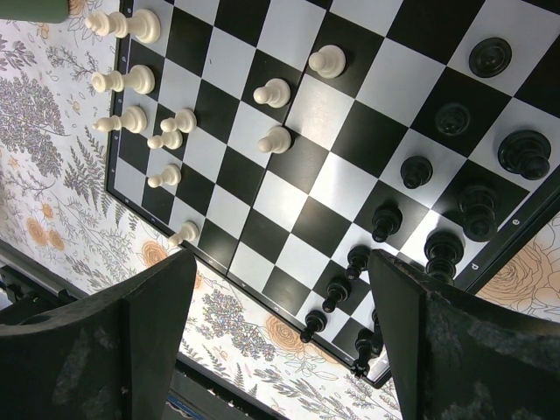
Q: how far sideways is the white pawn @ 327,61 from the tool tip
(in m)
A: 0.023 meters to the right
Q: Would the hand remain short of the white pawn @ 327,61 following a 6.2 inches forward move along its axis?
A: nope
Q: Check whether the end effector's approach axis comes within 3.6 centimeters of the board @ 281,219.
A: nope
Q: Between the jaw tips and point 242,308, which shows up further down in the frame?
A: point 242,308
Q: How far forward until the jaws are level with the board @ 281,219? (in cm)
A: 6.4 centimeters
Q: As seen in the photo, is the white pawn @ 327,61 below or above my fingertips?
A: above
